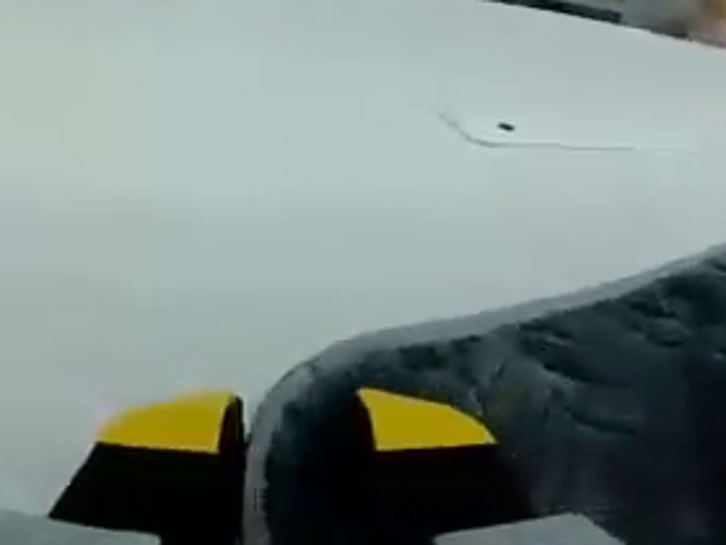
Input: For this image, determine the depth of the surface at (32, 522).
[A] 6.5 cm
[B] 3.5 cm
Output: [A] 6.5 cm
Input: For this image, determine the depth of the white table at (99, 182).
[A] 37.8 cm
[B] 20.1 cm
Output: [B] 20.1 cm
Input: For this image, determine the depth of the surface at (582, 333).
[A] 33.6 cm
[B] 15.6 cm
[C] 10.6 cm
[D] 22.9 cm
Output: [B] 15.6 cm
